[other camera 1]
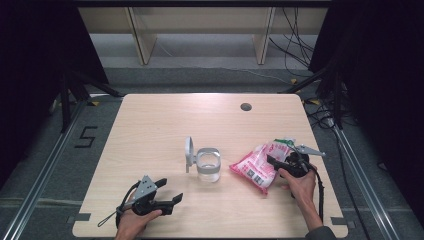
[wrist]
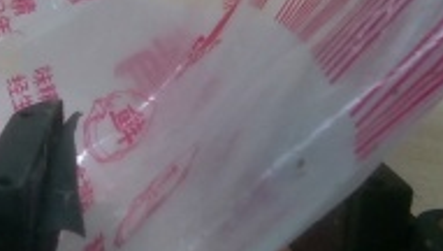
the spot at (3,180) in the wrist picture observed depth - 7 cm.
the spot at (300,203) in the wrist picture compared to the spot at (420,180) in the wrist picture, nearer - The spot at (300,203) in the wrist picture.
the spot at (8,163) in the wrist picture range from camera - 7 cm.
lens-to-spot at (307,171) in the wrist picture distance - 7 cm.
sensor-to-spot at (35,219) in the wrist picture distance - 7 cm.
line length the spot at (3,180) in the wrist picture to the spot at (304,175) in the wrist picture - 4 cm.
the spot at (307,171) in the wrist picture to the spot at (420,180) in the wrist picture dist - 8 cm.
